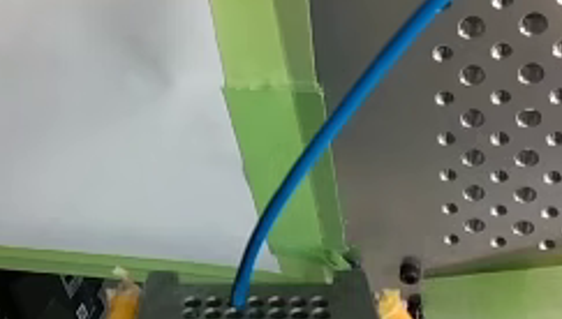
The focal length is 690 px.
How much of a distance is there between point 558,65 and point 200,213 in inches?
7.38

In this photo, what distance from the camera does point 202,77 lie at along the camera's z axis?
298mm

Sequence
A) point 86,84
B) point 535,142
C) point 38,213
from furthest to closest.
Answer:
point 38,213
point 86,84
point 535,142

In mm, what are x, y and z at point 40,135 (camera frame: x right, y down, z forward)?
(-126, -13, 361)

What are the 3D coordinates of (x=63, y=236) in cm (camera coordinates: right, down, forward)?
(-13.4, 4.7, 41.9)

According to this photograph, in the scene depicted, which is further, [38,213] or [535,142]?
[38,213]

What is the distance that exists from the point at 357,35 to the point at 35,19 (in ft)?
0.476

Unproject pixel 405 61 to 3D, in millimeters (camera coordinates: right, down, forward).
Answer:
(47, -37, 269)

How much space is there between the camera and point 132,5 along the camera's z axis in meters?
0.286

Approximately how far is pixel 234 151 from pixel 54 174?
0.119 meters

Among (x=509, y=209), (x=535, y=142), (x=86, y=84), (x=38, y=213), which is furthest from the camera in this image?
(x=38, y=213)

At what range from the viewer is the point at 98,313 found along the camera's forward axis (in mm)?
977

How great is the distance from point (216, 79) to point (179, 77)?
0.017 metres

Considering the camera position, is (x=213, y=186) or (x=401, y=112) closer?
(x=401, y=112)

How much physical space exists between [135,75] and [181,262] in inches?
5.32

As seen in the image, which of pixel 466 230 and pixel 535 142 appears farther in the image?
pixel 466 230

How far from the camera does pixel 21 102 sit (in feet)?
1.153

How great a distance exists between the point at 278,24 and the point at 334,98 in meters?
0.039

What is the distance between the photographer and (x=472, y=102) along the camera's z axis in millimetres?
274

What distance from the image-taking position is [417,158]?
29.8 centimetres

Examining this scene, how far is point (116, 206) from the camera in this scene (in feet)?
1.252

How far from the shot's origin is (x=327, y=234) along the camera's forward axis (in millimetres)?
346

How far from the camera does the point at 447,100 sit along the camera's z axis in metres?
0.278
